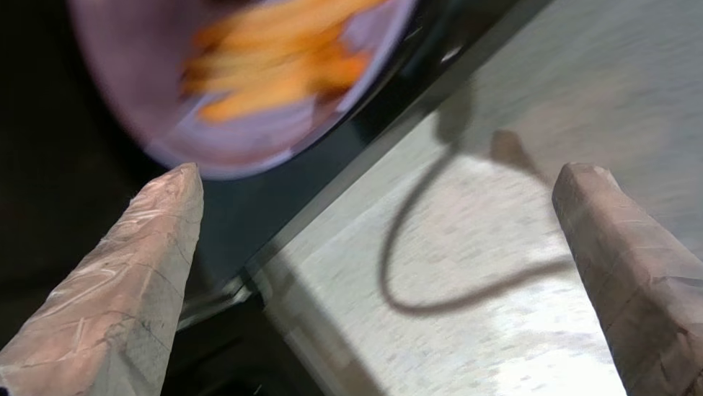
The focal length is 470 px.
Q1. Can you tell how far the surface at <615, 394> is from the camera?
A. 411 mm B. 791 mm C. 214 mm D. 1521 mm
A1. C. 214 mm

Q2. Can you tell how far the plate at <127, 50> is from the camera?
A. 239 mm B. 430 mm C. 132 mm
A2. A. 239 mm

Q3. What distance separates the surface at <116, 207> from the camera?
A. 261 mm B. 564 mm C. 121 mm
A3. A. 261 mm

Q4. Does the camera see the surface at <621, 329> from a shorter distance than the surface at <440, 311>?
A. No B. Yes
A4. B. Yes

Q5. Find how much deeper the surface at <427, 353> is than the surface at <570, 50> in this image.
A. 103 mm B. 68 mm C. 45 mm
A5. B. 68 mm

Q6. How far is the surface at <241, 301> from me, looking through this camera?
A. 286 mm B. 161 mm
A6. A. 286 mm

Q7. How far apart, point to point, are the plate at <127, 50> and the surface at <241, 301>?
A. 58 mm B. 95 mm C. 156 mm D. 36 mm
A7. C. 156 mm

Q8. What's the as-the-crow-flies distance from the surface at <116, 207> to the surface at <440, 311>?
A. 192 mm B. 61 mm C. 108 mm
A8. A. 192 mm

